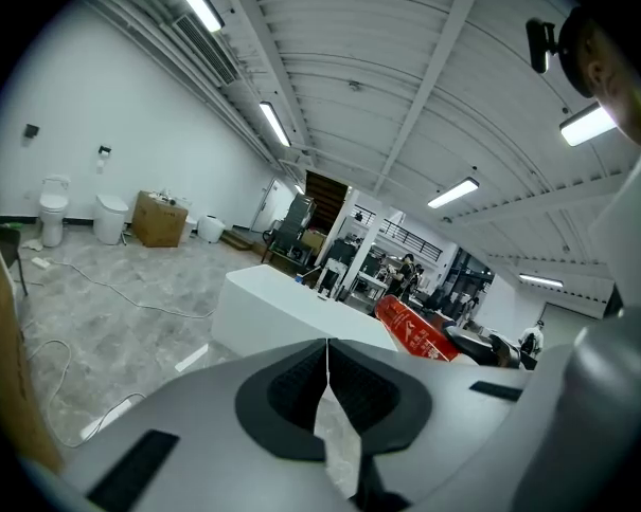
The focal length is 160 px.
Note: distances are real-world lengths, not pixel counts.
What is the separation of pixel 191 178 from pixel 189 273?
82.40 inches

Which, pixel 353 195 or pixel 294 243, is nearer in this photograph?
pixel 294 243

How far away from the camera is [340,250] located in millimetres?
4007

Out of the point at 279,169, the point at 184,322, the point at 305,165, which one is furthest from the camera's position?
the point at 279,169

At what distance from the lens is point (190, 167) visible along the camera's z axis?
2.348 m

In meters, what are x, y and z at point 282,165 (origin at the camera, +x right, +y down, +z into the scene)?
(-1.099, -2.612, 4.227)

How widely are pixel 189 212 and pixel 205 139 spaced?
150.8 cm

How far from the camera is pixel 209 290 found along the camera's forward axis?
165.3 centimetres

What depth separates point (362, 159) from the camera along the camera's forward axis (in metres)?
2.822

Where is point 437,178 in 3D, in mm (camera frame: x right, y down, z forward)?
(1911, -1305, 2153)

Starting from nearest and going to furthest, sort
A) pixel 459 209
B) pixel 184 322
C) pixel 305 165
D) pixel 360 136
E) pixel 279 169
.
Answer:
pixel 184 322
pixel 360 136
pixel 459 209
pixel 305 165
pixel 279 169

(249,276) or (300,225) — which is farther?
(300,225)

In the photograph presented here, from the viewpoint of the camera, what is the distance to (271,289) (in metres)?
1.233

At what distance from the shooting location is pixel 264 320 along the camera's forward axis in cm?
101.5

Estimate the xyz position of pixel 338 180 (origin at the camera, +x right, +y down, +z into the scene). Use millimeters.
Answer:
(443, -1900, 3791)

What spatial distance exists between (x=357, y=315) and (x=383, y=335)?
0.329 meters

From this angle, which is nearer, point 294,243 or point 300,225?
point 294,243

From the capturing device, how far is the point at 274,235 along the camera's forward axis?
3.525m

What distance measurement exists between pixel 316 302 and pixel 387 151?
2570mm

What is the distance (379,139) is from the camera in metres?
2.071

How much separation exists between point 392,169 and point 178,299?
3.654 m

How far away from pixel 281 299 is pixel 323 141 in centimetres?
308.7

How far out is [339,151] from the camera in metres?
2.938
